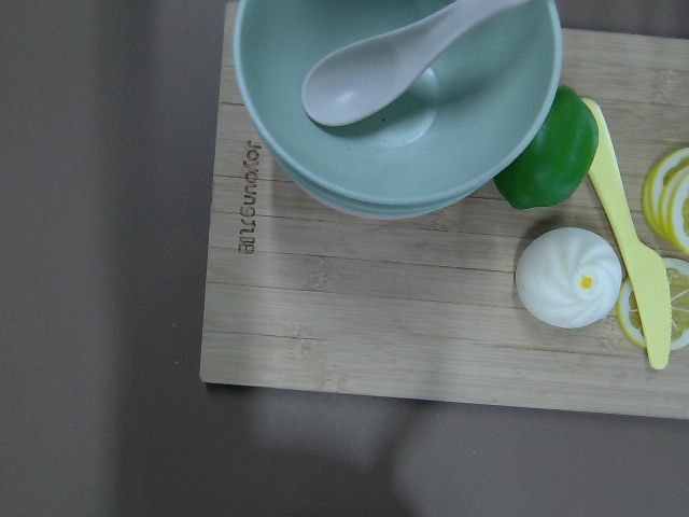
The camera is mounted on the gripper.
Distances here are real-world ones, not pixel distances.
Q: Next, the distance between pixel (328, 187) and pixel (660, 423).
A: 0.29 metres.
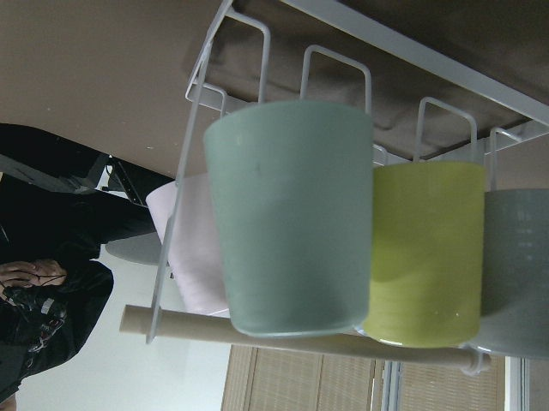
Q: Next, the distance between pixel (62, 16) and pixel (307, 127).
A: 0.20 metres.
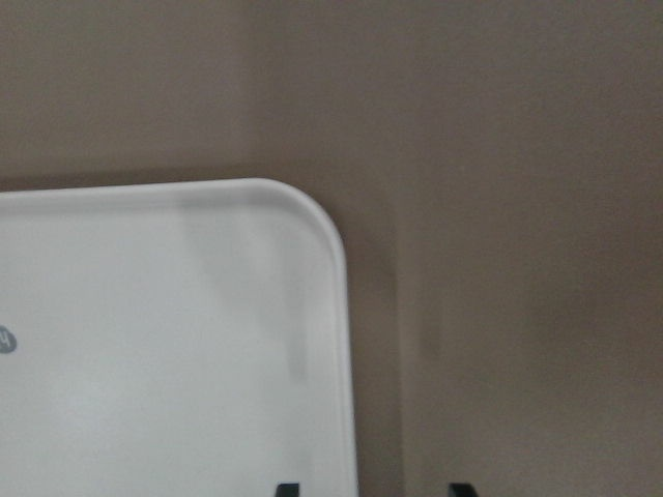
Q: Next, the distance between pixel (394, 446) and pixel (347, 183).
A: 0.11 metres.
